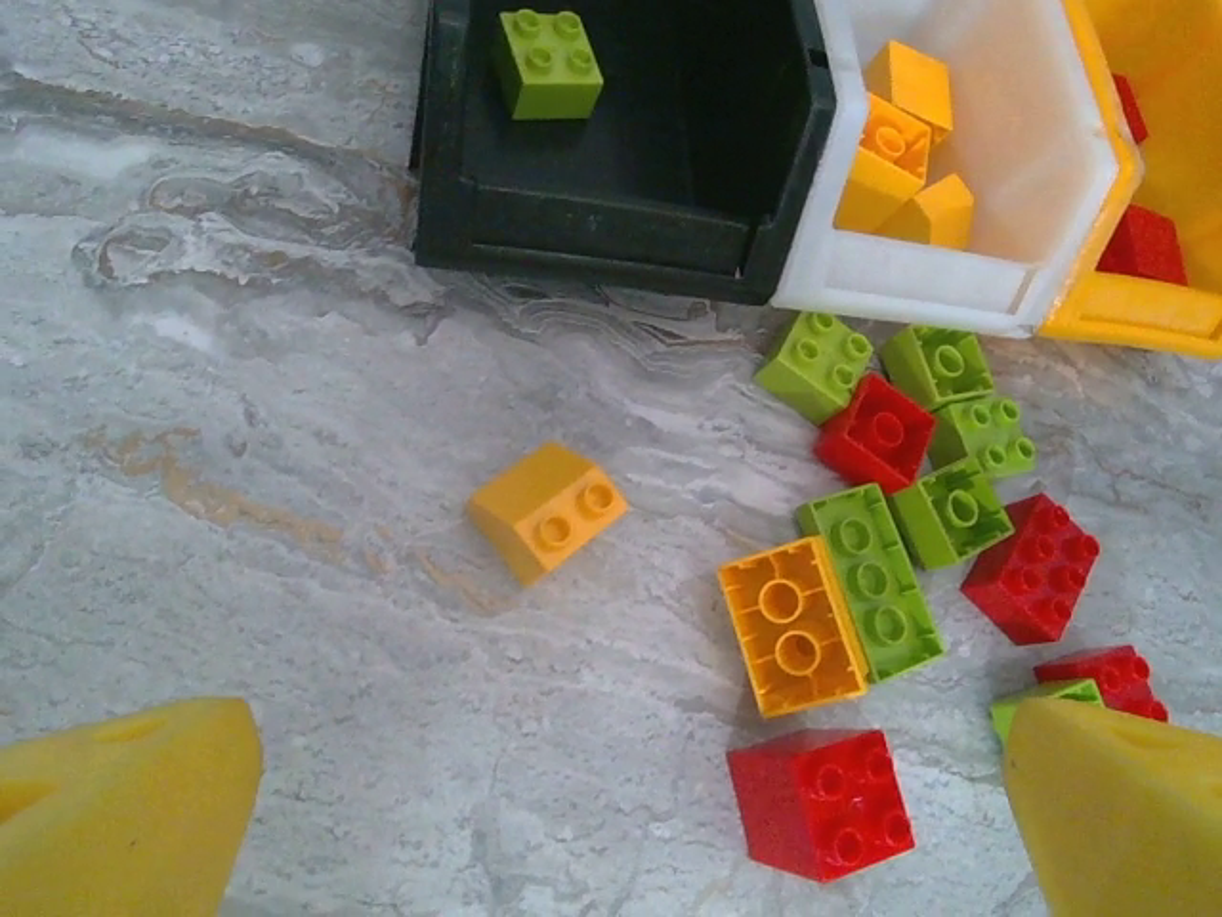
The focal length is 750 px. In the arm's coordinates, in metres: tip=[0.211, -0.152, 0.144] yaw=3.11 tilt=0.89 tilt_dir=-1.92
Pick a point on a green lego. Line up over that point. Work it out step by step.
Green lego: at (888, 610)
Going straight down, the gripper lands at: (465, 751)
Offset right in the picture ≈ 0.139 m
Offset up in the picture ≈ 0.045 m
Picture right, in the arm's axes = (cos(yaw), sin(yaw)) = (cos(3.11), sin(3.11)) = (-1.000, 0.032)
Picture up, in the arm's axes = (-sin(yaw), cos(yaw)) = (-0.032, -1.000)
Move = offset right × picture right + offset up × picture up = 0.139 × (-1.000, 0.032) + 0.045 × (-0.032, -1.000) = (-0.140, -0.041) m
Target = tip + move = (0.211, -0.152) + (-0.140, -0.041) = (0.071, -0.193) m
Distance to move = √((-0.140)² + (-0.041)²) = 0.146 m
Lined up to begin with (within 0.02 m)? 0.146 ≥ 0.02, so no
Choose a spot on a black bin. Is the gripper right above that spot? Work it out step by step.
Black bin: at (646, 182)
Going straight down, the gripper lands at: (465, 751)
Offset right in the picture ≈ 0.052 m
Offset up in the picture ≈ 0.207 m
Picture right, in the arm's axes = (cos(yaw), sin(yaw)) = (cos(3.11), sin(3.11)) = (-1.000, 0.032)
Picture up, in the arm's axes = (-sin(yaw), cos(yaw)) = (-0.032, -1.000)
Move = offset right × picture right + offset up × picture up = 0.052 × (-1.000, 0.032) + 0.207 × (-0.032, -1.000) = (-0.059, -0.205) m
Target = tip + move = (0.211, -0.152) + (-0.059, -0.205) = (0.152, -0.357) m
Distance to move = √((-0.059)² + (-0.205)²) = 0.213 m
Lined up (within 0.02 m)? 0.213 ≥ 0.02, so no
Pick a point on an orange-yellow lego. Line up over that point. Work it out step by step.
Orange-yellow lego: at (554, 501)
Going straight down, the gripper lands at: (465, 751)
Offset right in the picture ≈ 0.015 m
Offset up in the picture ≈ 0.065 m
Picture right, in the arm's axes = (cos(yaw), sin(yaw)) = (cos(3.11), sin(3.11)) = (-1.000, 0.032)
Picture up, in the arm's axes = (-sin(yaw), cos(yaw)) = (-0.032, -1.000)
Move = offset right × picture right + offset up × picture up = 0.015 × (-1.000, 0.032) + 0.065 × (-0.032, -1.000) = (-0.017, -0.065) m
Target = tip + move = (0.211, -0.152) + (-0.017, -0.065) = (0.194, -0.217) m
Distance to move = √((-0.017)² + (-0.065)²) = 0.067 m
Lined up to begin with (within 0.02 m)? 0.067 ≥ 0.02, so no
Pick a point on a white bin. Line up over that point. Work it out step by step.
White bin: at (1028, 148)
Going straight down, the gripper lands at: (465, 751)
Offset right in the picture ≈ 0.194 m
Offset up in the picture ≈ 0.222 m
Picture right, in the arm's axes = (cos(yaw), sin(yaw)) = (cos(3.11), sin(3.11)) = (-1.000, 0.032)
Picture up, in the arm's axes = (-sin(yaw), cos(yaw)) = (-0.032, -1.000)
Move = offset right × picture right + offset up × picture up = 0.194 × (-1.000, 0.032) + 0.222 × (-0.032, -1.000) = (-0.201, -0.216) m
Target = tip + move = (0.211, -0.152) + (-0.201, -0.216) = (0.010, -0.368) m
Distance to move = √((-0.201)² + (-0.216)²) = 0.295 m
Lined up to begin with (within 0.02 m)? 0.295 ≥ 0.02, so no
